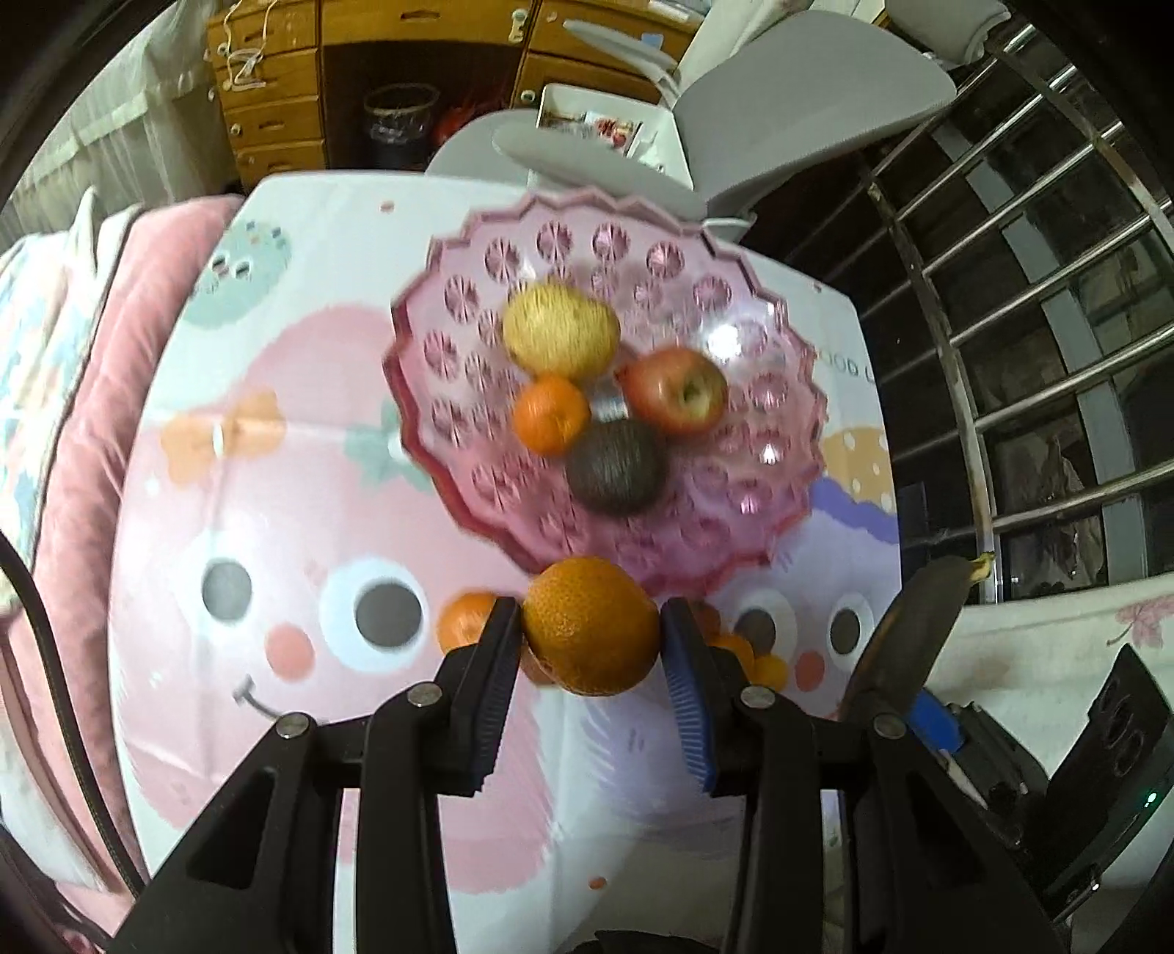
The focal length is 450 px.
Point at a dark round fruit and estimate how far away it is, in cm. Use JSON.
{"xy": [617, 468], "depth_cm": 21.9}
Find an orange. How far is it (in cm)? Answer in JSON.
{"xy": [552, 412], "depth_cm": 24.6}
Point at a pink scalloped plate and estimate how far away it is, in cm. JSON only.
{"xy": [739, 485], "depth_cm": 27.9}
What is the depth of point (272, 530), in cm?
22.9
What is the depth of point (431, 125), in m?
0.955
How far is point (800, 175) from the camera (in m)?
0.586
